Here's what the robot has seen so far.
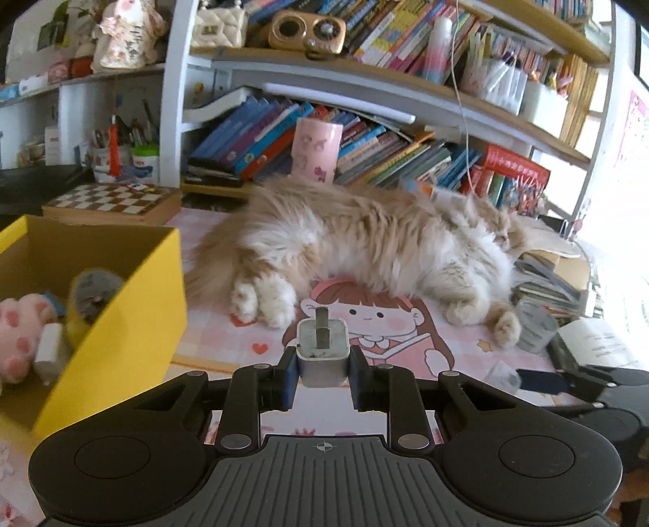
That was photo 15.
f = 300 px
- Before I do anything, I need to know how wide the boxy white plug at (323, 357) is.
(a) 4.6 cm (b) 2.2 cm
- b
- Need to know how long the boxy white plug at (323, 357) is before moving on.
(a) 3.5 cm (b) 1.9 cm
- a
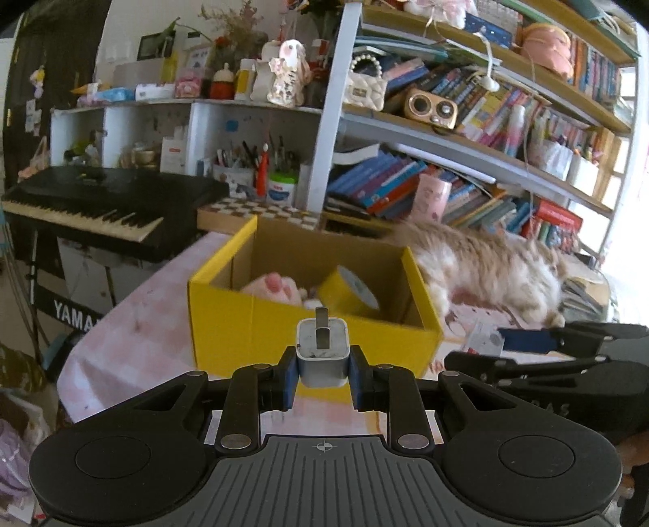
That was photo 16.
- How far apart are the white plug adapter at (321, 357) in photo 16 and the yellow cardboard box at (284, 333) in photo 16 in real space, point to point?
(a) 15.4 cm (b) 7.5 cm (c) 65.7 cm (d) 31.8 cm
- a
